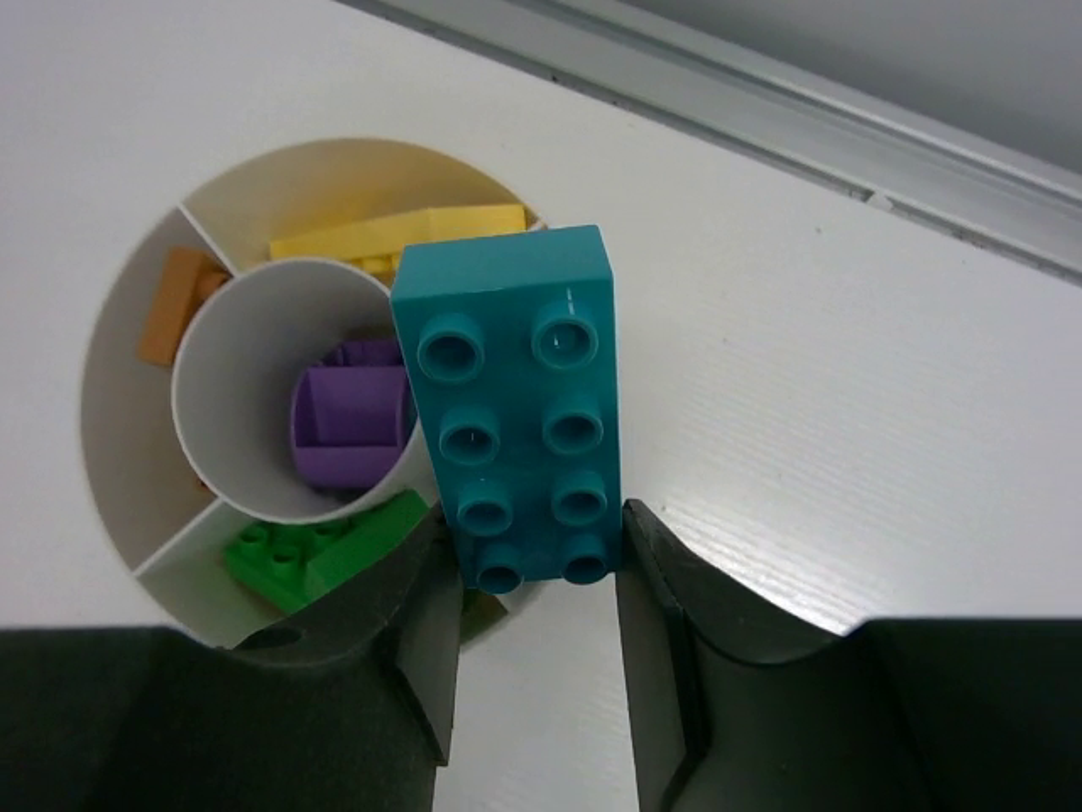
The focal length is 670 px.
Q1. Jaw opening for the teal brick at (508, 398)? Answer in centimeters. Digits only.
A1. 3.1

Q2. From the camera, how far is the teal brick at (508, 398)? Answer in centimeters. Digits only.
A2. 10.4

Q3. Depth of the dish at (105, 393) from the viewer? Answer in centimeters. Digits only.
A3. 18.8

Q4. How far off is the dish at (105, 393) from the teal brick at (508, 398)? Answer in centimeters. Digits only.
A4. 14.7

